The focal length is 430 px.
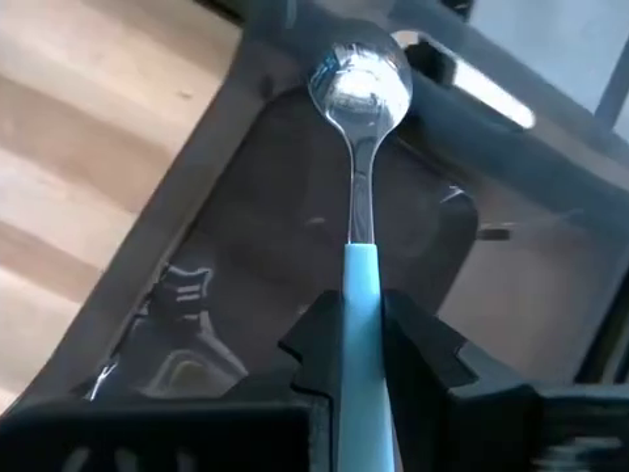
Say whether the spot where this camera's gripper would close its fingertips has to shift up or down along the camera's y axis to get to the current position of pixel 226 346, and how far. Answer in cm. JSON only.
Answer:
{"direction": "down", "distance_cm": 3.1}

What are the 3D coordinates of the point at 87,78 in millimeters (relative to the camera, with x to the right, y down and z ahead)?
(-99, -69, 185)

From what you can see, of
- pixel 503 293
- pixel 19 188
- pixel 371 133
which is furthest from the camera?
pixel 503 293

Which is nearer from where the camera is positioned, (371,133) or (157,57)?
(371,133)

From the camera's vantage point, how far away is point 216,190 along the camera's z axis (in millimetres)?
191

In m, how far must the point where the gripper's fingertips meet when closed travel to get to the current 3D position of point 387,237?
0.09

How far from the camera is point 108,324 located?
184mm

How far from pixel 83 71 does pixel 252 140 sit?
0.257ft

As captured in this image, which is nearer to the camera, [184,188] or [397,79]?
[397,79]

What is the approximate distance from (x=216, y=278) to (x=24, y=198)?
0.09 meters

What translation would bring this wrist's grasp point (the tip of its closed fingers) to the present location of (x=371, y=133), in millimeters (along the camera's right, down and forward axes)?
(3, -45, 1)

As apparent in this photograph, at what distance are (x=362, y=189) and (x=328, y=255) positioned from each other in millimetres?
90

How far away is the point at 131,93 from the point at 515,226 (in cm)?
18.7

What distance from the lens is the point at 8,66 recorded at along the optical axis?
0.591 feet

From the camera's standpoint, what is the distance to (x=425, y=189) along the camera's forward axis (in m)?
0.20

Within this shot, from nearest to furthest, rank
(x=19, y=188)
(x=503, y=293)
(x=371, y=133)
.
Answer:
(x=371, y=133) → (x=19, y=188) → (x=503, y=293)

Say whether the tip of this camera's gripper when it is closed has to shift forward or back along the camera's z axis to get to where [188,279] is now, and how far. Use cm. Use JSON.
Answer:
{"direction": "forward", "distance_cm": 8.1}

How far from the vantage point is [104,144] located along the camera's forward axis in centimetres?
18.6

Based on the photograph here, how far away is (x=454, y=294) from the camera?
203mm

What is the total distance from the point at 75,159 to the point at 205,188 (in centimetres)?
5.6

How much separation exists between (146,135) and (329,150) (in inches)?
3.22

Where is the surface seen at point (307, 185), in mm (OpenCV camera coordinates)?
(-3, -23, 194)

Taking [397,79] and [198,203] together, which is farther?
[198,203]

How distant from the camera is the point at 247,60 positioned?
0.622ft

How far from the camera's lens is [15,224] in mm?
180

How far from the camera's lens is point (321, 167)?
195 millimetres

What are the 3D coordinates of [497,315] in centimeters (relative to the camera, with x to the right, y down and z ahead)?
(8.9, 3.9, 20.5)
